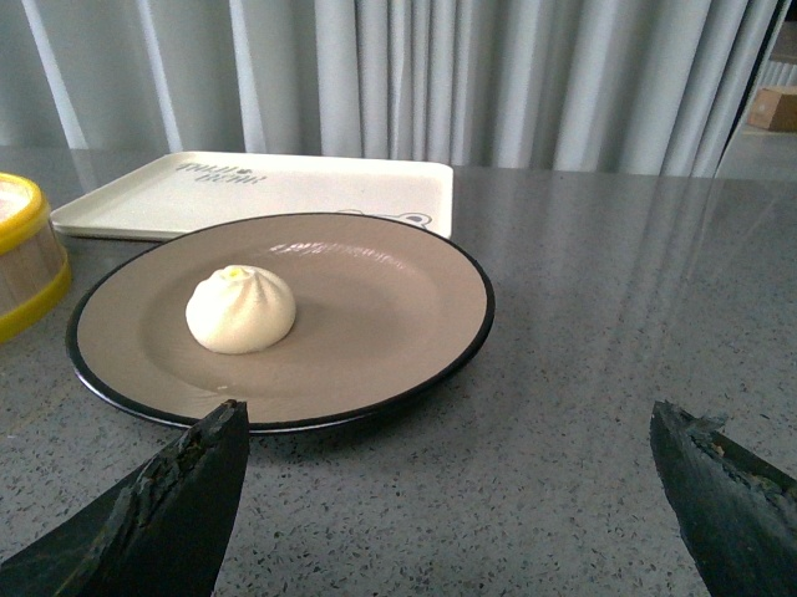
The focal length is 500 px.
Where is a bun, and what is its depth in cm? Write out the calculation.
Pixel: (239, 310)
Endpoints: (186, 309), (295, 309)
Size in the image = 295 - 186 = 109 px
Actual size ≈ 5.8 cm
Distance from the camera = focal length × actual size / size in the image = 500 × 5.8 / 109 = 26.6 cm
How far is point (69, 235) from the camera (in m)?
0.465
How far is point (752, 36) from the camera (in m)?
0.577
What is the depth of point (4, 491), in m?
0.216
